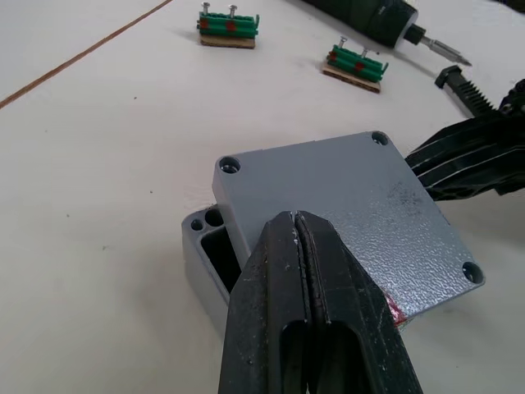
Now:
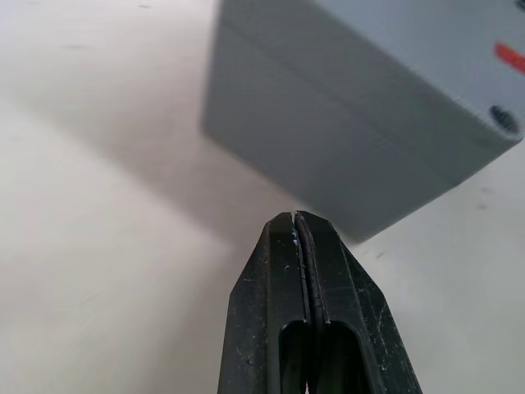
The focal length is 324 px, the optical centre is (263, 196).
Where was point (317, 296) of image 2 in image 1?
on the gripper
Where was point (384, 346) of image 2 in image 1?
on the gripper
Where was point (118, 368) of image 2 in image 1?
out of view
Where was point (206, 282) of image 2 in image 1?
out of view
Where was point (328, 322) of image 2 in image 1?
on the gripper
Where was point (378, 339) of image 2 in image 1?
on the gripper
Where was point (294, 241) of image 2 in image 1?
on the gripper
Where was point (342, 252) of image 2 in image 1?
on the gripper
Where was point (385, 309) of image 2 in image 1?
on the gripper
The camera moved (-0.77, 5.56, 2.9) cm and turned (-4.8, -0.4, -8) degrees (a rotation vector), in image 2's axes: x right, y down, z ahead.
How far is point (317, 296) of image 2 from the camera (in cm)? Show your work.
Same point in image 1: it moves with the camera, so can't triangulate
Depth: about 6.1 cm
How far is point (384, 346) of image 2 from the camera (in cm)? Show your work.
Same point in image 1: it moves with the camera, so can't triangulate
Depth: about 5.4 cm
